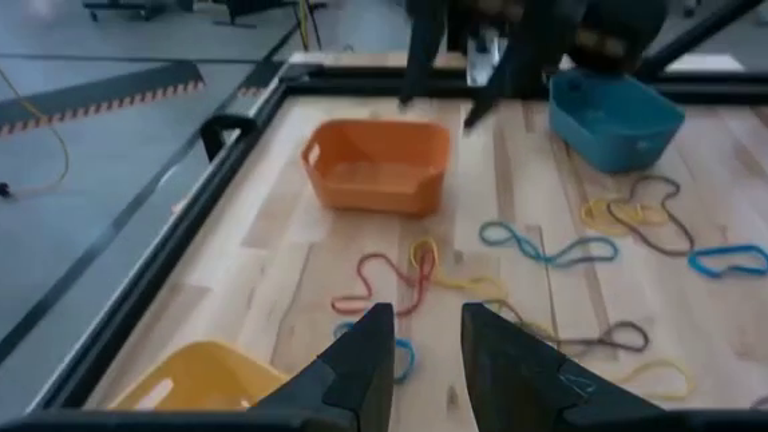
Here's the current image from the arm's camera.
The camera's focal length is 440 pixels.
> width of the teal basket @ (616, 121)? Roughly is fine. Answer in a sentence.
I'd say 6 in.
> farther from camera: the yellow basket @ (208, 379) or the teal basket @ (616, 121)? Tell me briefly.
the teal basket
